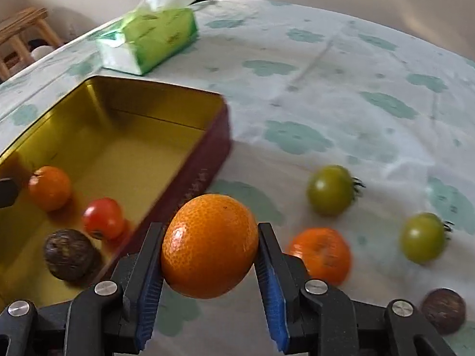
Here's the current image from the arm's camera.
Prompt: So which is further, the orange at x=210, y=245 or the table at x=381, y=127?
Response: Probably the table.

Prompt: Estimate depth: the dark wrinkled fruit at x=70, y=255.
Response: Close to 18.3 cm.

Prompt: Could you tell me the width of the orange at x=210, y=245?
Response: Something like 3.3 cm.

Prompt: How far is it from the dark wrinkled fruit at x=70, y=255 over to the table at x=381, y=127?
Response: About 30.1 cm.

